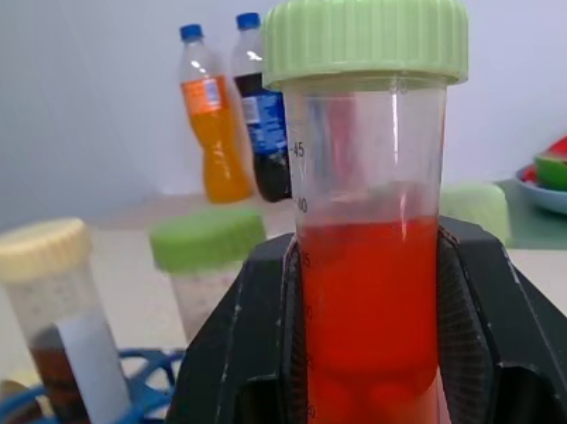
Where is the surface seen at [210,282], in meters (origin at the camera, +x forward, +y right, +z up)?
(0.175, -0.022, -0.022)

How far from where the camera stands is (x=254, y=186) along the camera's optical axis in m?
0.83

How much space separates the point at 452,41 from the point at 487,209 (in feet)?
0.21

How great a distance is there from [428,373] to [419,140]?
0.131 feet

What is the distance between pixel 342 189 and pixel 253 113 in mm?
673

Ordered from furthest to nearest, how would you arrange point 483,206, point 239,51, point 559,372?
point 239,51
point 483,206
point 559,372

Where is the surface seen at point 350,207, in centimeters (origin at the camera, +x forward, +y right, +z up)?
(8.6, 1.0, 0.1)

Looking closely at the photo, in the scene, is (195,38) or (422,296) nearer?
(422,296)

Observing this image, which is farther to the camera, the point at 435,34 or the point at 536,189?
the point at 536,189

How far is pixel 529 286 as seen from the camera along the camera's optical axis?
7.5 centimetres

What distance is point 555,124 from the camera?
0.59m

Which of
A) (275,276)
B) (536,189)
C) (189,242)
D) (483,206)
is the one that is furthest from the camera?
(536,189)

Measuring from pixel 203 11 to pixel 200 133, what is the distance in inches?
6.49

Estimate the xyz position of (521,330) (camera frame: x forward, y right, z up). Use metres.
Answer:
(0.066, 0.029, -0.015)

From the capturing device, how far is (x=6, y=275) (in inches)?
7.90

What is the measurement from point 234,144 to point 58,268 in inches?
24.52

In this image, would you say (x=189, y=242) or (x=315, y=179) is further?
(x=189, y=242)

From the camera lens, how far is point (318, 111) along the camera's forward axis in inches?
3.34

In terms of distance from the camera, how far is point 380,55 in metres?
0.08

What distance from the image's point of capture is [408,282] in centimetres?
8.8

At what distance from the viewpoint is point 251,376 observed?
6.5 centimetres

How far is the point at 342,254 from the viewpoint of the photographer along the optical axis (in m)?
0.09

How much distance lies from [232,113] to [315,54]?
737mm
